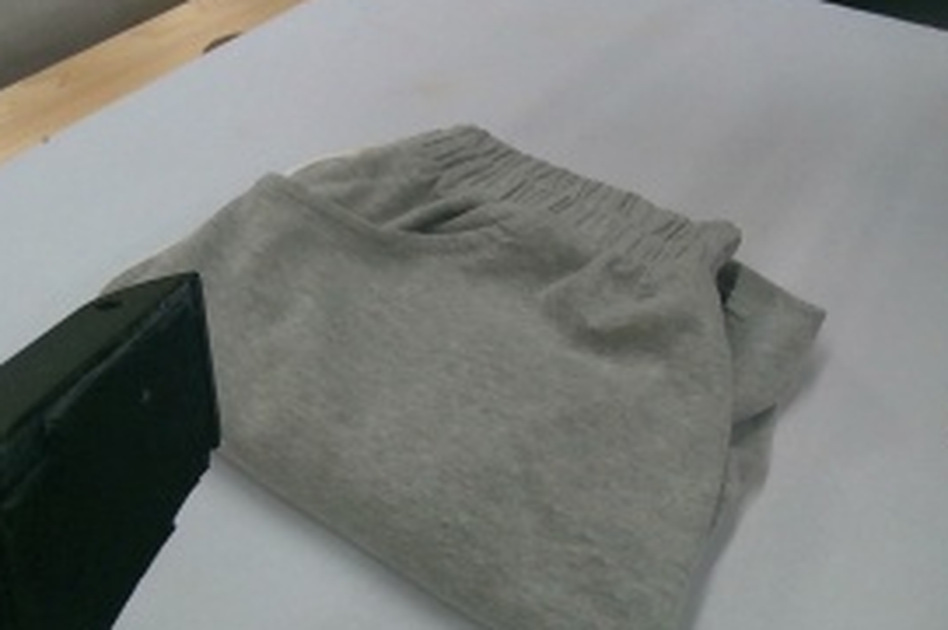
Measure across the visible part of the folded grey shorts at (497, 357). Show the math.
Actual size ≈ 20.5 cm
Endpoints: (240, 196), (720, 497)
Size in the image = √((720 - 240)² + (497 - 196)²) = 567 px
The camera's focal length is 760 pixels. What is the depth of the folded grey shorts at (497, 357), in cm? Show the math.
Distance = focal length × actual size / size in the image = 760 × 20.5 / 567 = 27.5 cm
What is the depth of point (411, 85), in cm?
43.8
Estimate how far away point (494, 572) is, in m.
0.216
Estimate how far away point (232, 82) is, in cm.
43.8
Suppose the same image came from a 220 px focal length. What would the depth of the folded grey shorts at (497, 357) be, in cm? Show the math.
Distance = focal length × actual size / size in the image = 220 × 20.5 / 567 = 8.0 cm
